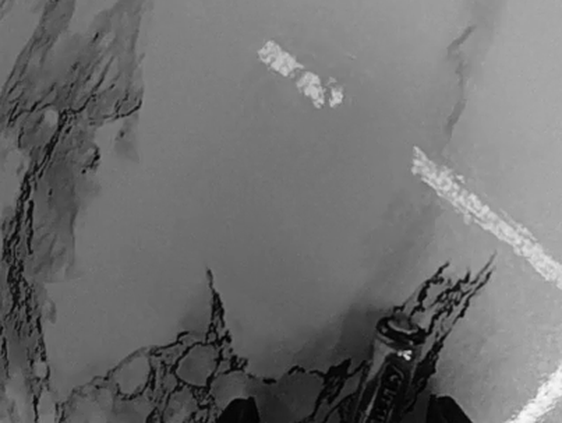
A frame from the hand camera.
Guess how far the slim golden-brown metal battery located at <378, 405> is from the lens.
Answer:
8.7 cm
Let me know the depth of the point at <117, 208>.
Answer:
10.2 cm
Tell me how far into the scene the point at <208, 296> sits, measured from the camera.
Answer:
10.1 cm
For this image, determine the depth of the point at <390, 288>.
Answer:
9.3 cm
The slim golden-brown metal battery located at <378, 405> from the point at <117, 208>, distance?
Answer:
6.9 cm
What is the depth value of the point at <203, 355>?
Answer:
10.3 cm
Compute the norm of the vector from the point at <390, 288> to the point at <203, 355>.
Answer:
4.5 cm
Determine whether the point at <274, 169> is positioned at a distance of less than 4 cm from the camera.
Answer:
no
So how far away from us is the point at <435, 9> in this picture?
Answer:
8.4 cm
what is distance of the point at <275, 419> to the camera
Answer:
10.3 cm
